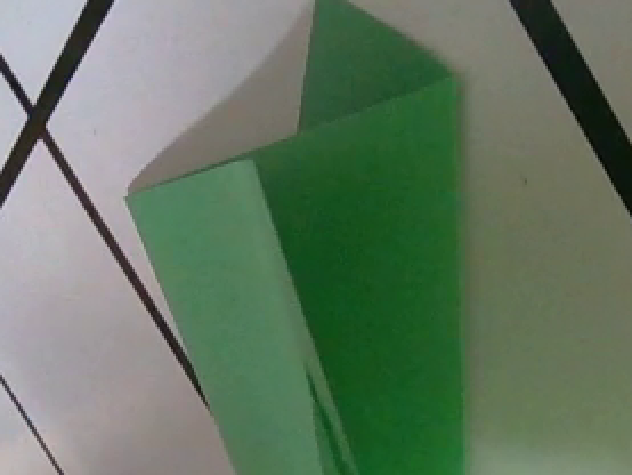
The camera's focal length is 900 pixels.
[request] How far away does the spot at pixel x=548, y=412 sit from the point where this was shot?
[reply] ~105 mm
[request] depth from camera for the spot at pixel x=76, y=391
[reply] ~209 mm
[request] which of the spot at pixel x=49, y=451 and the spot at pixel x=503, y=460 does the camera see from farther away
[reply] The spot at pixel x=49, y=451
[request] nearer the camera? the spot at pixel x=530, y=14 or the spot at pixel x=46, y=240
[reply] The spot at pixel x=530, y=14
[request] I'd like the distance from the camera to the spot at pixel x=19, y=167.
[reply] ~182 mm
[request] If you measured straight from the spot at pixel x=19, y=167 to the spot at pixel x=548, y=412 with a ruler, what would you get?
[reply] ~120 mm
